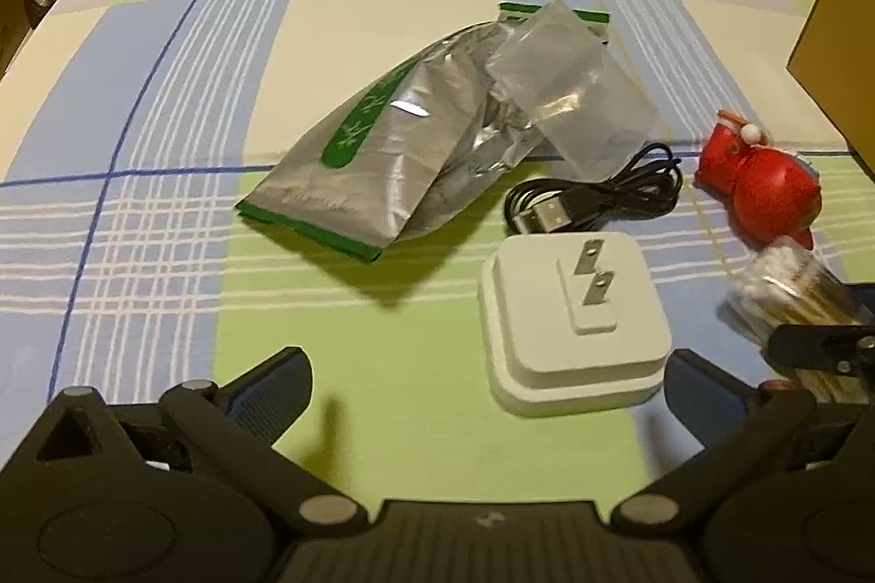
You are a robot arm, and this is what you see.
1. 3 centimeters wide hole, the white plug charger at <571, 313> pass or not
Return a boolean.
False
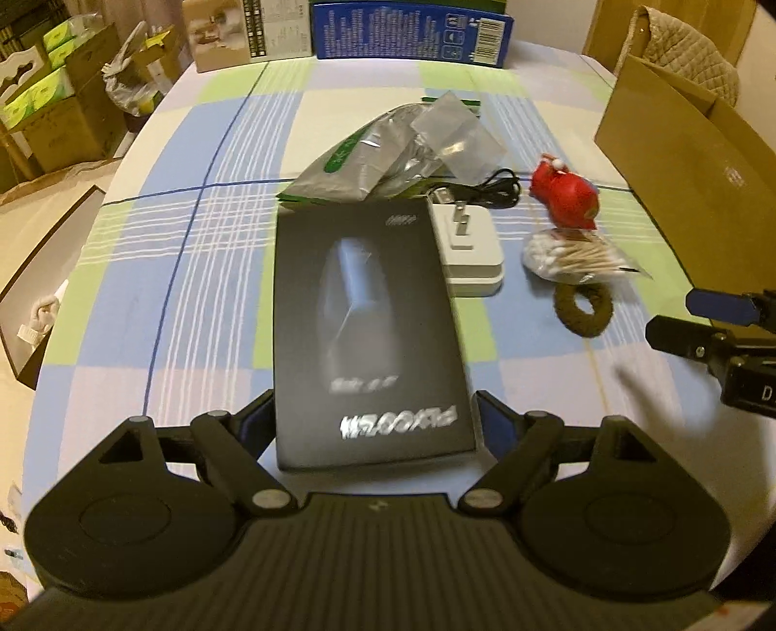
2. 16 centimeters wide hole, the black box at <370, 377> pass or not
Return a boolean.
True
